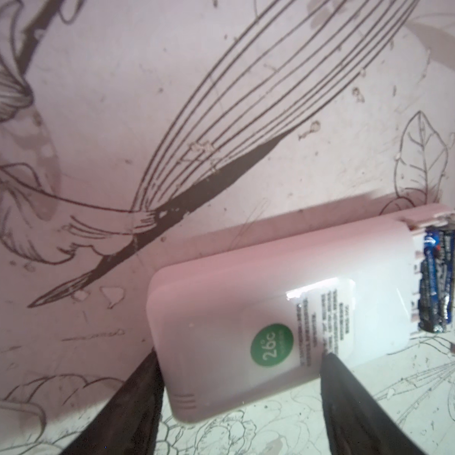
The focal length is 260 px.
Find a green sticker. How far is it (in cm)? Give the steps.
Location: (272, 345)
Endpoints: (255, 362), (288, 328)
Size in pixels = sqrt((288 - 255)^2 + (362 - 328)^2) = 47 px
Physical size: about 1.5 cm
Depth = focal length * physical size / size in pixels = 260 * 1.5 / 47 = 8.3 cm
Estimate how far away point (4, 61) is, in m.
0.066
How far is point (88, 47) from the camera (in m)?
0.071
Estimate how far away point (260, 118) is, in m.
0.088
